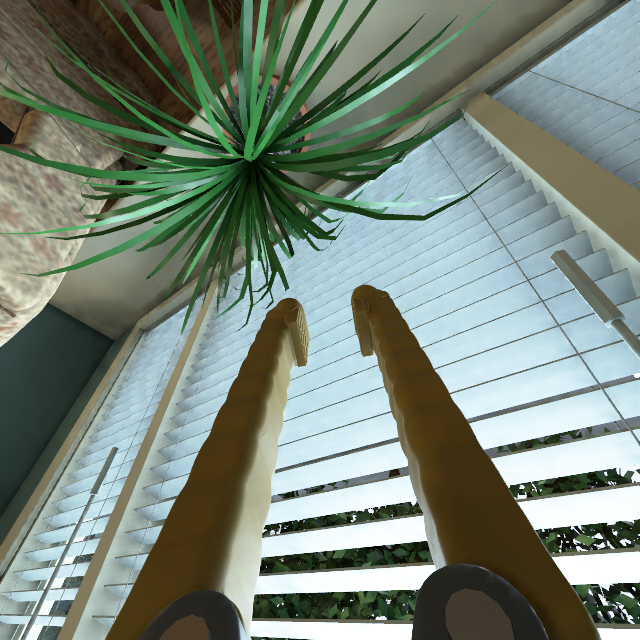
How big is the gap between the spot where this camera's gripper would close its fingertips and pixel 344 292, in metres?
0.435

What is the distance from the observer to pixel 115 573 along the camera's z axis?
0.571 m

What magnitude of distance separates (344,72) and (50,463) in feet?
4.965

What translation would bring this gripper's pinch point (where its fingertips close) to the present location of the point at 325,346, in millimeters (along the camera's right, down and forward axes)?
(3, 50, 371)

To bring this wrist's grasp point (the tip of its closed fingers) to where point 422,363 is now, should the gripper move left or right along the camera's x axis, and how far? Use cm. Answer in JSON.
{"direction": "right", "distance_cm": 3.3}

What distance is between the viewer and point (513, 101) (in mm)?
679

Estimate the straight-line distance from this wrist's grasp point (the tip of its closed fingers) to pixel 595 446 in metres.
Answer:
0.255

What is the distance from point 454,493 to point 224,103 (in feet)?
2.058

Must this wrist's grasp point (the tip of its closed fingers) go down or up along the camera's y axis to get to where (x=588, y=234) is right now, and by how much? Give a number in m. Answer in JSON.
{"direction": "up", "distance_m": 0.108}

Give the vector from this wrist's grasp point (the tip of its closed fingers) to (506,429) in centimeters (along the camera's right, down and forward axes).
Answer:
(18.6, 11.3, 9.8)

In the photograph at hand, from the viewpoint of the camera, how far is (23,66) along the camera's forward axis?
0.843 meters

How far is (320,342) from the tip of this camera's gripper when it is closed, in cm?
37.1

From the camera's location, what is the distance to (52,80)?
2.968 feet

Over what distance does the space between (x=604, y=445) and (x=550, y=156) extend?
0.420 metres

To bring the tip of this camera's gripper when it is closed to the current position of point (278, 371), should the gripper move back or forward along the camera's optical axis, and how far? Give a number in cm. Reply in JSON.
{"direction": "back", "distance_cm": 8.0}

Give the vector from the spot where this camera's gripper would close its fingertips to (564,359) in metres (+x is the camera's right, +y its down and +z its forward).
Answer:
(0.236, 0.039, 0.084)

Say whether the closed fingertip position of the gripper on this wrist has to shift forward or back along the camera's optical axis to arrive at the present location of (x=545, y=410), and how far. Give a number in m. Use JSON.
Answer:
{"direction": "forward", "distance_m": 0.075}

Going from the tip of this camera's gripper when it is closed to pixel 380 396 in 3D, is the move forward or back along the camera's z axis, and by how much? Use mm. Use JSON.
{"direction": "forward", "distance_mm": 209}

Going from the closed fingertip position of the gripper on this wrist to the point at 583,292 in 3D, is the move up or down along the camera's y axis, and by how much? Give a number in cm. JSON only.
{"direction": "up", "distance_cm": 2.6}

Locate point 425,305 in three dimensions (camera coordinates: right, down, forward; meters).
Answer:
(0.158, -0.022, 0.479)
